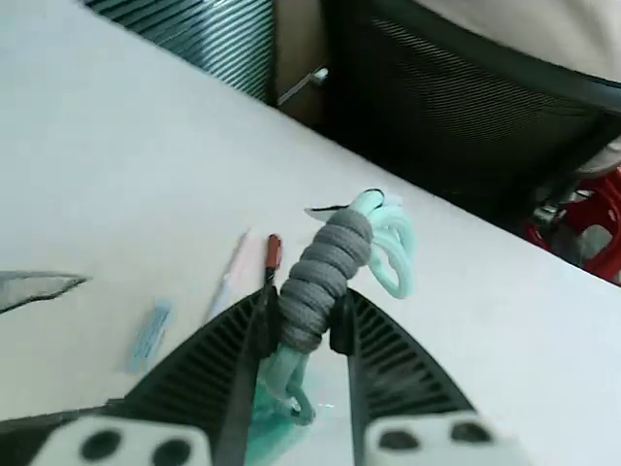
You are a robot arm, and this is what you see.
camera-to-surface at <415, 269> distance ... 48.7 centimetres
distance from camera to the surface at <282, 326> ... 13.4 centimetres
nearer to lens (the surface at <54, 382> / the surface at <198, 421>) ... the surface at <198, 421>
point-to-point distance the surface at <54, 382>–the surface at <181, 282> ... 13.5 centimetres
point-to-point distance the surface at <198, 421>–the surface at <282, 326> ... 5.3 centimetres
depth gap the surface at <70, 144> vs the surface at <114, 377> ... 13.8 centimetres
